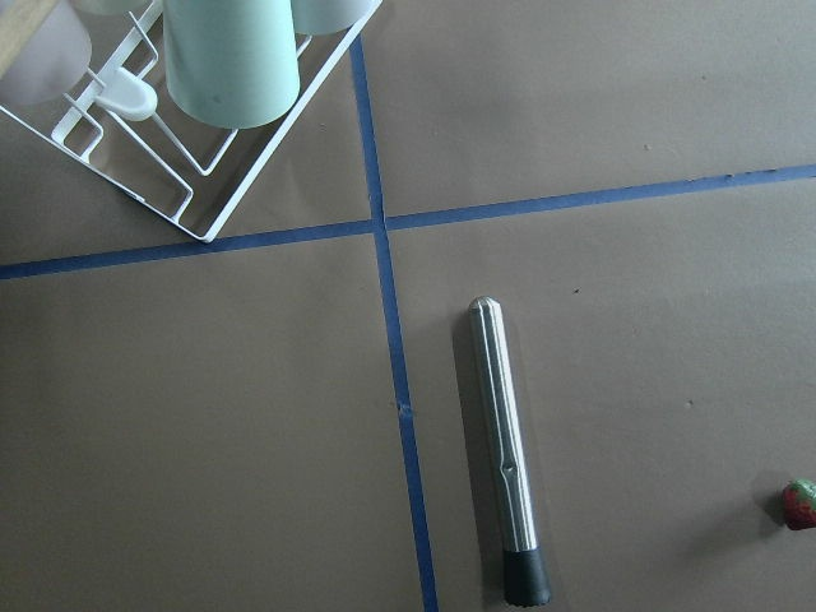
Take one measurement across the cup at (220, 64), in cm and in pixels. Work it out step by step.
True size ≈ 6.9 cm
Endpoints: (166, 64), (297, 64)
Size in pixels = 297 - 166 = 131 px
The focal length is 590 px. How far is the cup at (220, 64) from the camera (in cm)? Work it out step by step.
Distance = focal length × true size / size in pixels = 590 × 6.9 / 131 = 31.1 cm
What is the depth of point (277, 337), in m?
0.419
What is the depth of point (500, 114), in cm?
43.8
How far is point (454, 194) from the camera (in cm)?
43.2
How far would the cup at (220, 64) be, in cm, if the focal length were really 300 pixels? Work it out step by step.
Distance = focal length × true size / size in pixels = 300 × 6.9 / 131 = 15.8 cm
